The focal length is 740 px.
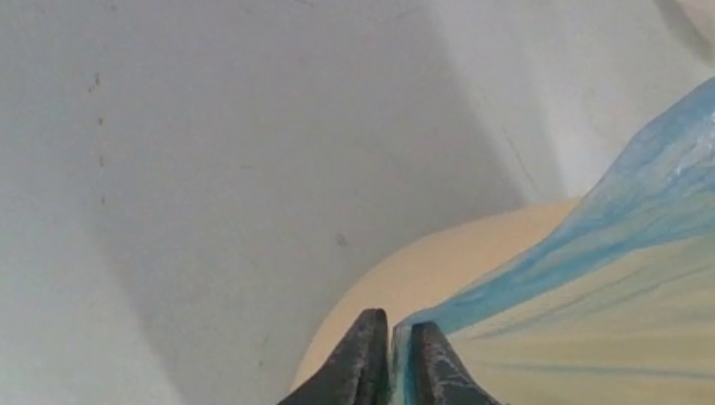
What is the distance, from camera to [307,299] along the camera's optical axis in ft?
1.046

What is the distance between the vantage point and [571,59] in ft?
1.332

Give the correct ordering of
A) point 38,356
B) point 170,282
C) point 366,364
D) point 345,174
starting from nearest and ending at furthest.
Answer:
point 366,364 → point 38,356 → point 170,282 → point 345,174

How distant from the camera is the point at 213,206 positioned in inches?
11.97

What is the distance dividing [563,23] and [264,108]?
0.608ft

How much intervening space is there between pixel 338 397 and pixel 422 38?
28.5 centimetres

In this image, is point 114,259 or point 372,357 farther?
point 114,259

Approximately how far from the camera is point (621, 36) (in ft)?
1.398

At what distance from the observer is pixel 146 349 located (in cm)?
28.6

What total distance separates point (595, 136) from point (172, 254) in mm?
243

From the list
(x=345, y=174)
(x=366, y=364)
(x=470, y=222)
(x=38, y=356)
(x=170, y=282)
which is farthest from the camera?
(x=470, y=222)

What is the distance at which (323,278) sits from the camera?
1.060ft

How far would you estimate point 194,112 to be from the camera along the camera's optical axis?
12.01 inches

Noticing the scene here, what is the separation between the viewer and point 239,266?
1.005ft

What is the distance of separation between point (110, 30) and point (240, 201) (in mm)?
82

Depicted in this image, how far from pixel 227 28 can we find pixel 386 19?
0.079m

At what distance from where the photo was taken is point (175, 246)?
0.295 meters

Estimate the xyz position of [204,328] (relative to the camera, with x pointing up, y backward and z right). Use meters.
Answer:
(-0.051, -0.297, -0.061)

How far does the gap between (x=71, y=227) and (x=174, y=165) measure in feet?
0.149

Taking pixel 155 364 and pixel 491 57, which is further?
pixel 491 57

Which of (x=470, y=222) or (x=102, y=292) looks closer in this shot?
(x=102, y=292)

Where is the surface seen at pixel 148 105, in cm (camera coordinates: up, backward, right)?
(3.8, -29.7, -8.1)

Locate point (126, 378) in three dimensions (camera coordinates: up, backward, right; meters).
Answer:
(-0.067, -0.281, -0.087)
